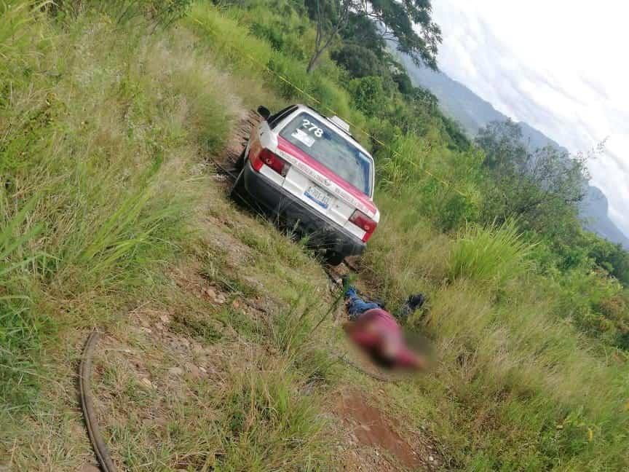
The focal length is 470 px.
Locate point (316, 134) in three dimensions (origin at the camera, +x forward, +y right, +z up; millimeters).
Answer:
(5746, 22, 1241)

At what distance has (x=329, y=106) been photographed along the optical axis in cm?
1455

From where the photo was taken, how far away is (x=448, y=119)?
54.4m

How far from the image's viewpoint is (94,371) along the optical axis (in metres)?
2.27

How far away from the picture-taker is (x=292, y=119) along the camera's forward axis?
18.8 ft

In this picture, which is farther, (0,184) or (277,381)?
(277,381)

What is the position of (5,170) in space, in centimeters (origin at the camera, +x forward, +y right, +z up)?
(240, -158, 34)

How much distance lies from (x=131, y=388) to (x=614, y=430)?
4.20 metres

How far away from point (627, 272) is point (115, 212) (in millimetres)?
41271

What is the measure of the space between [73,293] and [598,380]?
5137 millimetres

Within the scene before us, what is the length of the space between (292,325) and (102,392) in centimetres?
147

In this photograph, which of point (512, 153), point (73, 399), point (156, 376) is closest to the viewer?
point (73, 399)

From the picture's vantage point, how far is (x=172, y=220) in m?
3.29

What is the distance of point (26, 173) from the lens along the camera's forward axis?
8.10ft

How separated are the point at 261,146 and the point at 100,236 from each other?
2872 millimetres

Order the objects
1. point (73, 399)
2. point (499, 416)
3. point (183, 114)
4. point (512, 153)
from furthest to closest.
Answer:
point (512, 153)
point (183, 114)
point (499, 416)
point (73, 399)

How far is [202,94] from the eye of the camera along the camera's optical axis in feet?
20.7

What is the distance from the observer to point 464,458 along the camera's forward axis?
11.9 feet

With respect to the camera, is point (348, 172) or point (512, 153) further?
point (512, 153)

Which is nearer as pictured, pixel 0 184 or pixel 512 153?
pixel 0 184

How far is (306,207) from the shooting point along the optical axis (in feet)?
16.8

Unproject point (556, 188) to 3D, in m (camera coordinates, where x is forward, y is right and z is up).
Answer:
(10.94, 5.63, 1.11)

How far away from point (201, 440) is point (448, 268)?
4798mm
